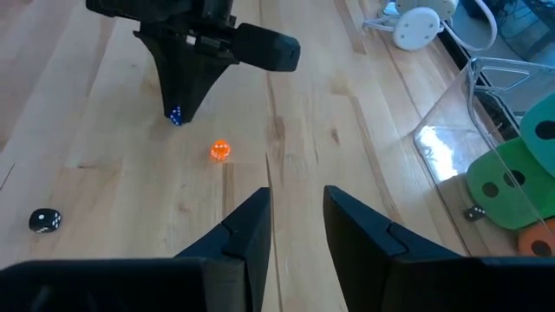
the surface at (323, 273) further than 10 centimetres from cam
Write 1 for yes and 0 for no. 1
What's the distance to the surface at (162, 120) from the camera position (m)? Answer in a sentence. The surface at (162, 120) has a depth from the camera of 0.281 metres.
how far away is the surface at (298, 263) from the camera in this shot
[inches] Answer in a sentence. Measured from the camera, the surface at (298, 263) is 9.4 inches away.
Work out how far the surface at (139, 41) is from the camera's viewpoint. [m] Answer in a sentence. The camera sees the surface at (139, 41) at a depth of 0.334 metres.
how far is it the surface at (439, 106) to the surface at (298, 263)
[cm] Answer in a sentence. In the real scene, the surface at (439, 106) and the surface at (298, 263) are separated by 23.7 centimetres, point to point.
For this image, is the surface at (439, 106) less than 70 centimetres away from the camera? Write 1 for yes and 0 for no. 1
